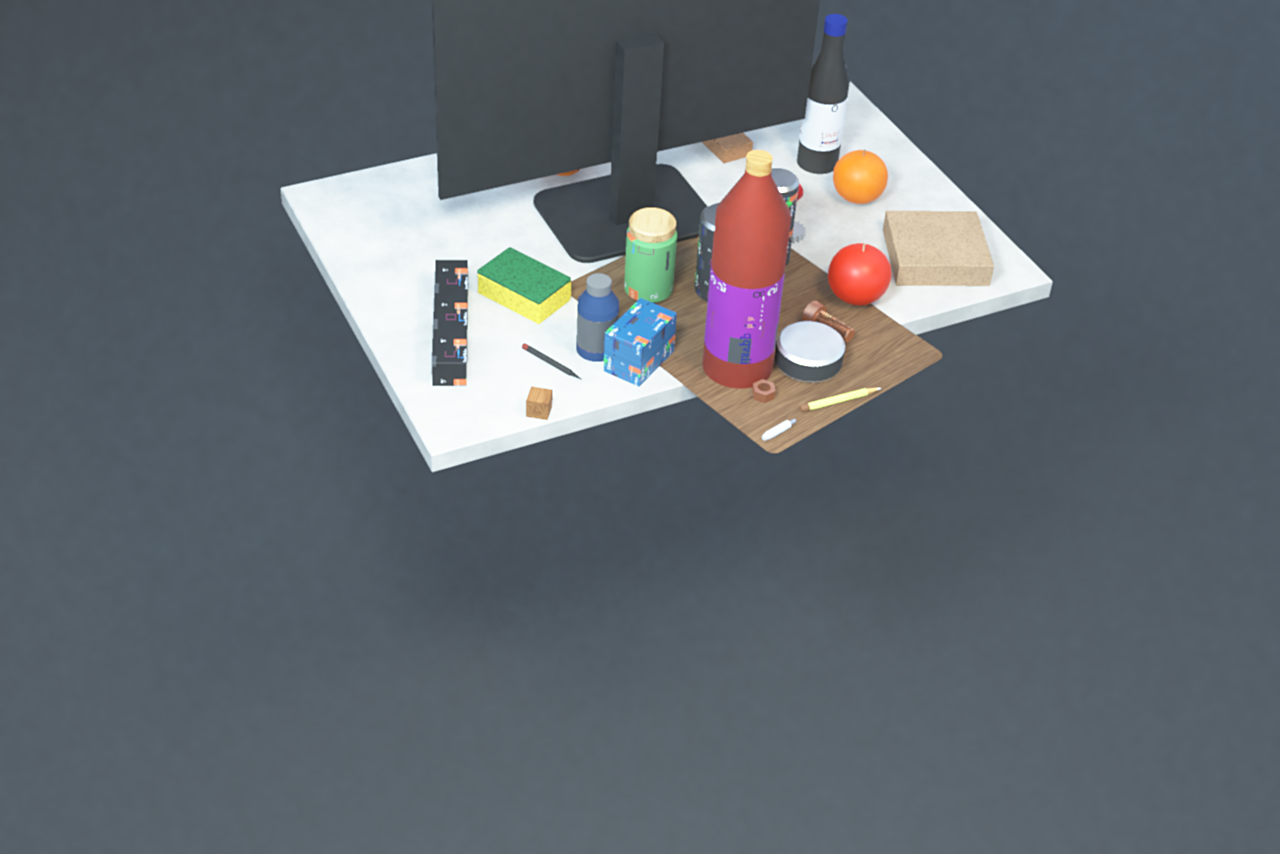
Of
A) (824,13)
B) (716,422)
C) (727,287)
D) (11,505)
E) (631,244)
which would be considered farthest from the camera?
(824,13)

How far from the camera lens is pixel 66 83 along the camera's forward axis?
397.0cm

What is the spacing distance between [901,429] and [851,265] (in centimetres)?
95.3

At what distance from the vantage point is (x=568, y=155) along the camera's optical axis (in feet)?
7.941

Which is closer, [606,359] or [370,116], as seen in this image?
[606,359]

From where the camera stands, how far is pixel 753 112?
251.1 centimetres

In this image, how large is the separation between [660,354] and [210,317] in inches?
54.91

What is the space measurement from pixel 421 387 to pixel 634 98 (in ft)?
1.544

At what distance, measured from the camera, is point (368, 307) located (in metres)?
2.361

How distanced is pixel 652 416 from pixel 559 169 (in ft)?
2.966

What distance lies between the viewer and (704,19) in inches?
93.47

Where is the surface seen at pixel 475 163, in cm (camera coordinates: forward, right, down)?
(236.4, -21.0, -33.7)

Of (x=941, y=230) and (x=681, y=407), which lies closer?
(x=941, y=230)

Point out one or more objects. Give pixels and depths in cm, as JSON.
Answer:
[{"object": "can", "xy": [809, 352], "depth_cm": 228.0}, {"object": "sponge", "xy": [524, 285], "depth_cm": 234.7}]

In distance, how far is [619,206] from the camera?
2479 mm

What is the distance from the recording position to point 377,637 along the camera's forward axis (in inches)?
112.48

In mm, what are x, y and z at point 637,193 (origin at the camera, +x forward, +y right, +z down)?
(2478, -3, -313)

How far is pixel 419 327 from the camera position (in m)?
2.336
